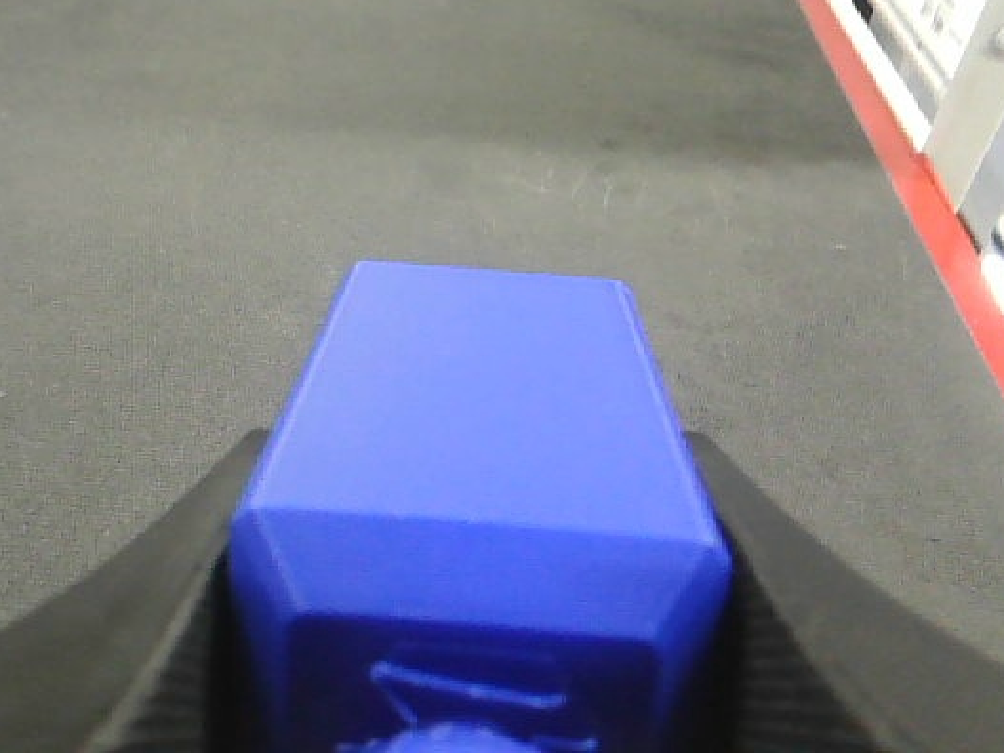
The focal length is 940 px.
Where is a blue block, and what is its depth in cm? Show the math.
Position in the image: (477, 544)
Endpoints: (240, 508), (709, 508)
Size in pixels = 709 - 240 = 469 px
True size ~ 4.5 cm
Distance = focal length * true size / size in pixels = 940 * 4.5 / 469 = 9.0 cm
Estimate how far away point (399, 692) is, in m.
0.084
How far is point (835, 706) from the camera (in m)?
0.067
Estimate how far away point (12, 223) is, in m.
0.510
